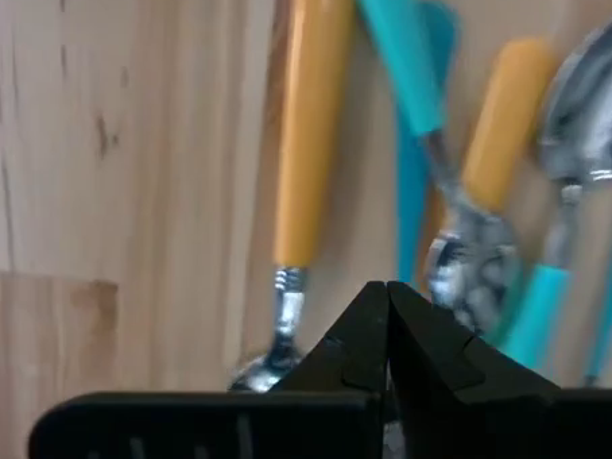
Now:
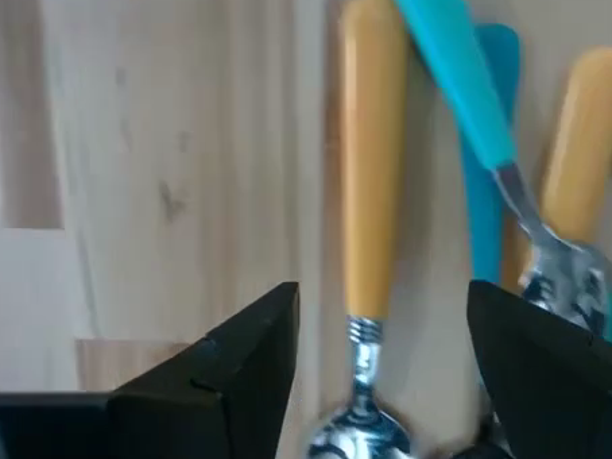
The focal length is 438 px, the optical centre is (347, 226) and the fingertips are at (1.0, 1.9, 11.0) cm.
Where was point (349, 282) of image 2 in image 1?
[280, 232]
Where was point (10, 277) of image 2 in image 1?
out of view
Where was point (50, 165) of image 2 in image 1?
out of view
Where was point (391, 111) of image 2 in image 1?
[333, 67]
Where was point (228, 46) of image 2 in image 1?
out of view
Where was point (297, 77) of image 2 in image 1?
[246, 24]
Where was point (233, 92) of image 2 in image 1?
[181, 31]
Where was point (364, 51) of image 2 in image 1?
[312, 9]
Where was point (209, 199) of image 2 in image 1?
[146, 137]
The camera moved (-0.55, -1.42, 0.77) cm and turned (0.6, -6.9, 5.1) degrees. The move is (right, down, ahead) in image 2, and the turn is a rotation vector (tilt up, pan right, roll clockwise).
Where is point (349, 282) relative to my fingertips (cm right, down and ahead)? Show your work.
In image 1: (280, 232)
Lens distortion: small
Corrected for the turn = (280, 232) rotated by (-0.6, 6.9, -5.1) degrees = (334, 240)
Shift in y = 240 - 282 = -42 px
Pixels from centre = 240 - 226 = 14 px
Depth = (focal length · move down - pixels from centre · move ahead) / shift = (438 · (-1.42) - 14 · 0.77) / (-42) = (-621.96 - 10.78) / (-42) = -632.74 / (-42) = 15.1 cm
Right of the camera = (x - centre x) · depth / focal length = (349 - 347) · 15.1 / 438 = 0.1 cm
Down from the camera = (y - centre y) · depth / focal length = (282 - 226) · 15.1 / 438 = 1.9 cm
Offset = (right, down, depth) - fingertips = (0.1, 1.9, 15.1) - (1.0, 1.9, 11.0) = (-0.9, 0.0, 4.1) cm
If I closed now, would that point be between the fingertips? no
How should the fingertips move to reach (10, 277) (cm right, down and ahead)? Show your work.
In image 1: out of view, so can't triangulate
Depth by eye ≈ 15.6 cm
Right of the camera ≈ -12.2 cm
Down from the camera ≈ 1.8 cm
Offset = (right, down, depth) - fingertips = (-12.2, 1.8, 15.6) - (1.0, 1.9, 11.0) = (-13.2, -0.1, 4.6) cm
If I closed now, would that point be between the fingertips? no
